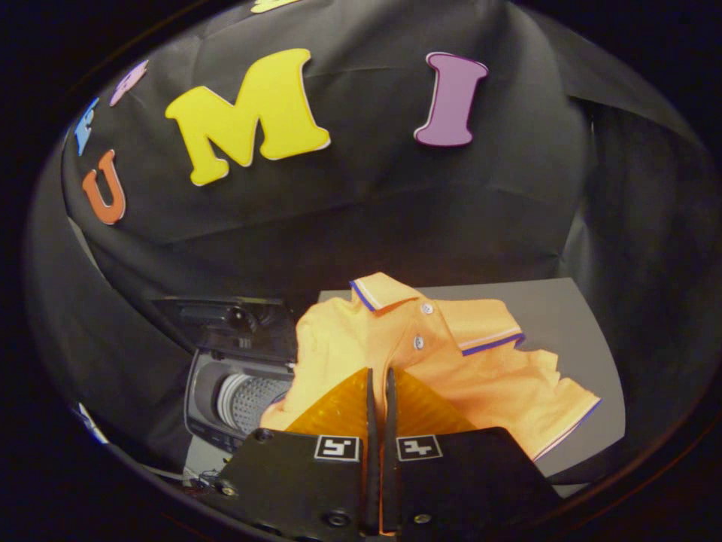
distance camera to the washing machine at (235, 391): 49 centimetres
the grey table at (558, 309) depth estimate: 23 centimetres
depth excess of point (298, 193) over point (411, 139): 10 centimetres
